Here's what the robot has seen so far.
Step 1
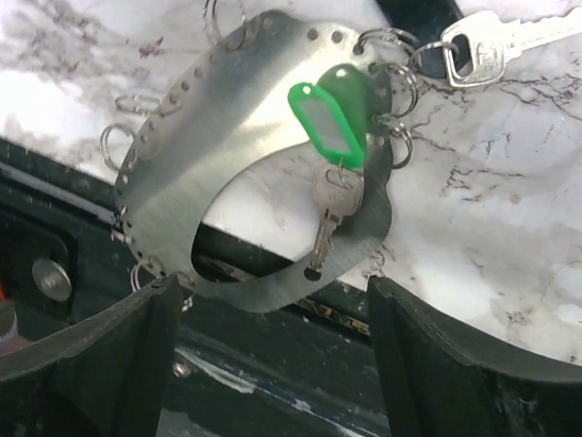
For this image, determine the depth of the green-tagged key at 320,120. about 16.6 cm
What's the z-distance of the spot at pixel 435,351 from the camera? about 8.2 cm
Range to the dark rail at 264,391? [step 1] about 25.4 cm
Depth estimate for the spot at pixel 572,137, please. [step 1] about 15.5 cm
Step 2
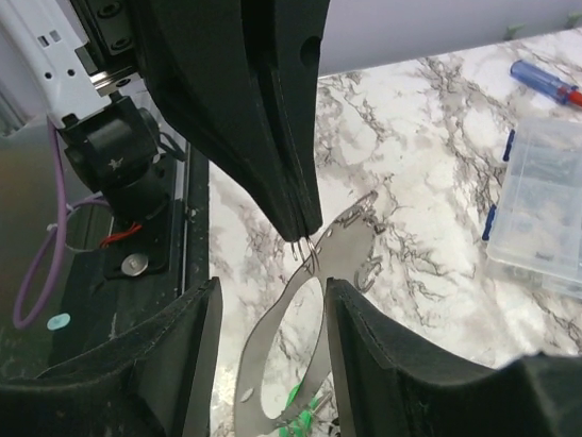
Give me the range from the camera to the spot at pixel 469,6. about 67.2 cm
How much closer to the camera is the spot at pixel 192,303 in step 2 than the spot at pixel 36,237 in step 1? 14.0 cm
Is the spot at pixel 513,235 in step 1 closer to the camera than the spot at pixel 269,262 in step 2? yes
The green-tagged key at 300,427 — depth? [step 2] about 31.2 cm
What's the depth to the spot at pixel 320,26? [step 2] about 11.9 cm
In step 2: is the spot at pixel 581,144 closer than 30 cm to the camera no
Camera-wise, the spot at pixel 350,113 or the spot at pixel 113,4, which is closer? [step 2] the spot at pixel 113,4
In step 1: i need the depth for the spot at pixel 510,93 about 15.6 cm
